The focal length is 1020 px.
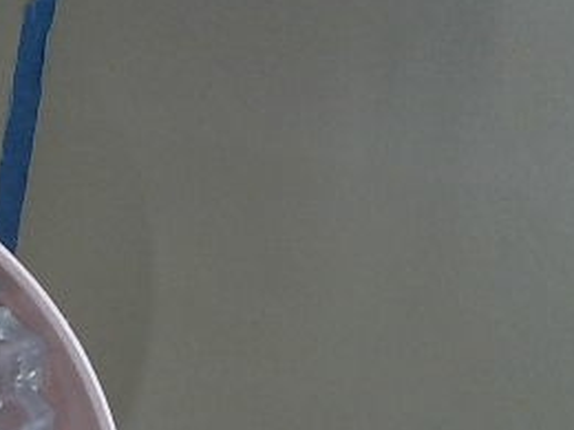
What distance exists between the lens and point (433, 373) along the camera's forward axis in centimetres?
36.2

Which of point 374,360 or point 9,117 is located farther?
point 374,360

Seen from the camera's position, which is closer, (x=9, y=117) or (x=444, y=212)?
(x=9, y=117)

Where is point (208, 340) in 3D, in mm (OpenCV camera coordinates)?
(-27, 43, 347)

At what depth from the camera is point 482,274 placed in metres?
0.363

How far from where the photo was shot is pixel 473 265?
36.2 cm

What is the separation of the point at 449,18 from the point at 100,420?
18.7 cm

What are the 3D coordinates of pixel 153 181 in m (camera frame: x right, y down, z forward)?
(-0.045, -0.011, 0.340)

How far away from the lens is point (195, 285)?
34.5 centimetres

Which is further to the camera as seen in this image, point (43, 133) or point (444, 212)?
point (444, 212)

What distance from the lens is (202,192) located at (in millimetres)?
343

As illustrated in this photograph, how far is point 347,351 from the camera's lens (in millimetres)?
356

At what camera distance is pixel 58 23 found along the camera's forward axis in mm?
330

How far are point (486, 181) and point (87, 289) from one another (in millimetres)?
141

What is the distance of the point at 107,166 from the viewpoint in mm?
337

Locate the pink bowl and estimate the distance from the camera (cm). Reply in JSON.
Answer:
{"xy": [80, 413], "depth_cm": 26.9}

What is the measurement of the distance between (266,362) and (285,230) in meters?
0.045

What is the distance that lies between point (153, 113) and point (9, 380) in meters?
0.101
